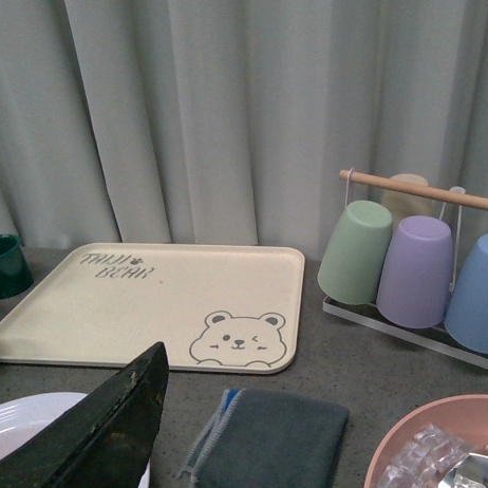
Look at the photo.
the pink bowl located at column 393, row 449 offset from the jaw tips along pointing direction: 12 cm
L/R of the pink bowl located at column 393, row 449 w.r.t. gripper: Right
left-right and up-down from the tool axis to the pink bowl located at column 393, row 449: Right: 6 cm; down: 21 cm
